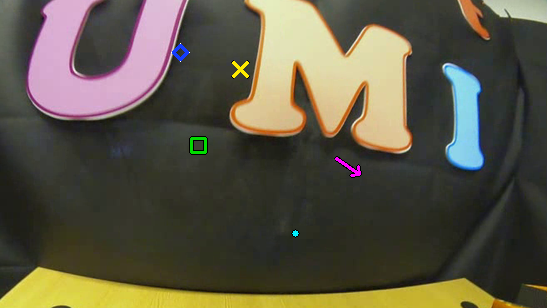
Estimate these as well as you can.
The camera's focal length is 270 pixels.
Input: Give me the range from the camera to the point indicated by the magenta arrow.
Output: 0.42 m.
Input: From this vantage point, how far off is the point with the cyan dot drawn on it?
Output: 0.41 m.
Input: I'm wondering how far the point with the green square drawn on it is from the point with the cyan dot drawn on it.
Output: 0.22 m.
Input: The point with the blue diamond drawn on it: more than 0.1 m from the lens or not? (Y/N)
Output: Y.
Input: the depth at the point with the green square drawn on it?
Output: 0.36 m.
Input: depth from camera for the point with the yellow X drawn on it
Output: 0.37 m.
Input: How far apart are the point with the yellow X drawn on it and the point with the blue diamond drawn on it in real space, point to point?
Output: 0.09 m.
